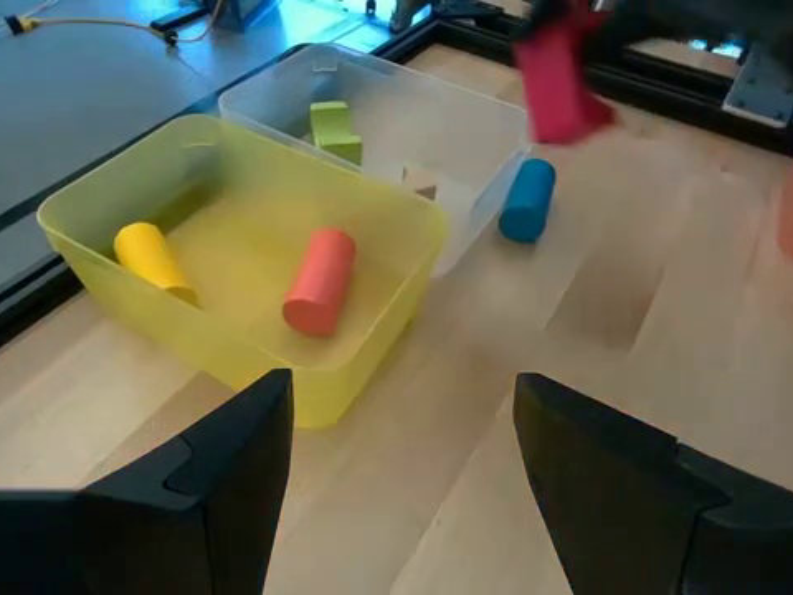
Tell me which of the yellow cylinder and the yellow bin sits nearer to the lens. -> The yellow cylinder.
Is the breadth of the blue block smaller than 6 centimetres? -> Yep.
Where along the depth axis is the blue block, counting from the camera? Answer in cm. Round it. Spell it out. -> Thirty-five centimetres.
